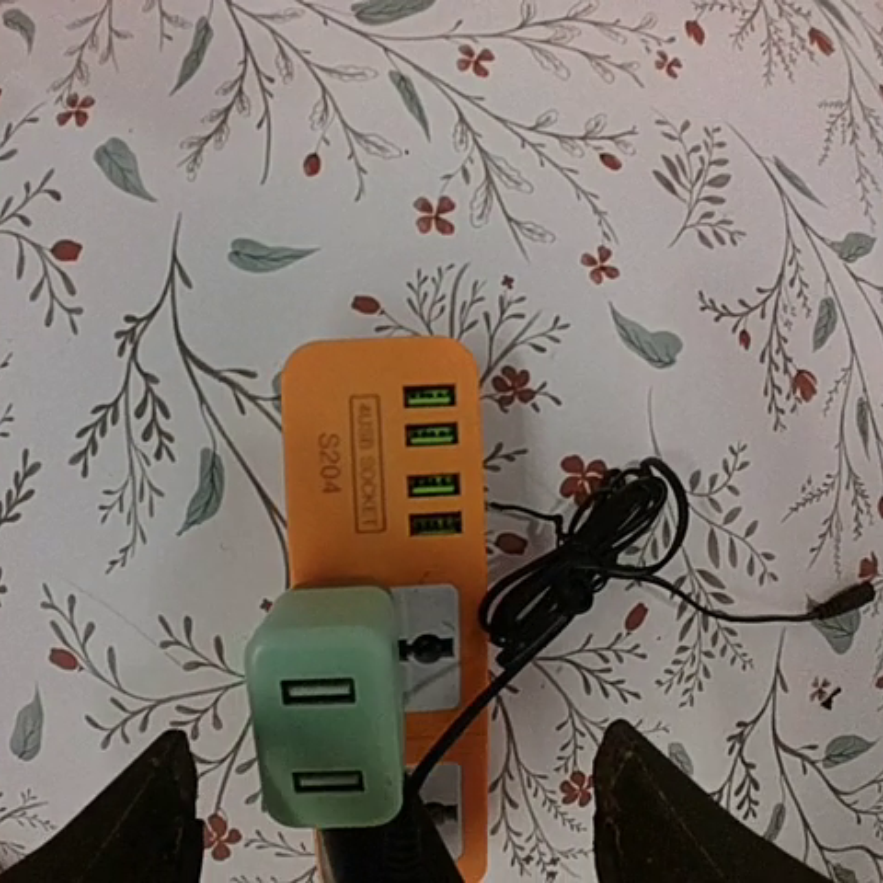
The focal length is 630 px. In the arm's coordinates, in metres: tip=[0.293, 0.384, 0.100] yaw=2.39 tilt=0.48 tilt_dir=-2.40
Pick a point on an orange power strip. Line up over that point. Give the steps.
Orange power strip: pixel (381, 422)
Where the gripper would land: (392, 744)
Gap right in the picture ≈ 0.001 m
Gap up in the picture ≈ 0.059 m
Picture right, in the arm's axes = (cos(yaw), sin(yaw)) = (cos(2.39), sin(2.39)) = (-0.731, 0.683)
Picture up, in the arm's axes = (-sin(yaw), cos(yaw)) = (-0.683, -0.731)
Move = gap right · picture right + gap up · picture up = 0.001 · (-0.731, 0.683) + 0.059 · (-0.683, -0.731) = (-0.041, -0.042) m
Goal = tip + move = (0.293, 0.384) + (-0.041, -0.042) = (0.252, 0.342) m
Distance to move = √((-0.041)² + (-0.042)²) = 0.059 m
Lined up before the move (within 0.02 m)? 0.059 ≥ 0.02, so no
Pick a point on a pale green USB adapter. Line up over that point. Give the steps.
Pale green USB adapter: pixel (321, 657)
Where the gripper would land: (392, 744)
Gap right in the picture ≈ -0.012 m
Gap up in the picture ≈ 0.016 m
Picture right, in the arm's axes = (cos(yaw), sin(yaw)) = (cos(2.39), sin(2.39)) = (-0.731, 0.683)
Picture up, in the arm's axes = (-sin(yaw), cos(yaw)) = (-0.683, -0.731)
Move = gap right · picture right + gap up · picture up = -0.012 · (-0.731, 0.683) + 0.016 · (-0.683, -0.731) = (-0.002, -0.020) m
Goal = tip + move = (0.293, 0.384) + (-0.002, -0.020) = (0.291, 0.364) m
Distance to move = √((-0.002)² + (-0.020)²) = 0.02010 m
Lined up before the move (within 0.02 m)? 0.02010 ≥ 0.02, so no
